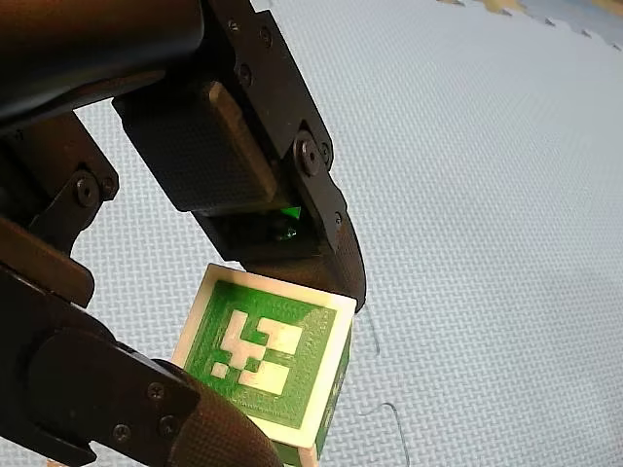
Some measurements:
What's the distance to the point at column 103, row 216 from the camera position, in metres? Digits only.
0.325
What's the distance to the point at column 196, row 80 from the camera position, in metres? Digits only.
0.105
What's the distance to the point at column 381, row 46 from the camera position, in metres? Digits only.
0.452
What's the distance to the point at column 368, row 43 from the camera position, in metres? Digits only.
0.452
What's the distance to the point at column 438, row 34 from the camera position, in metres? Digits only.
0.480
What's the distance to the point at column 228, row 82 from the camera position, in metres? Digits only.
0.106
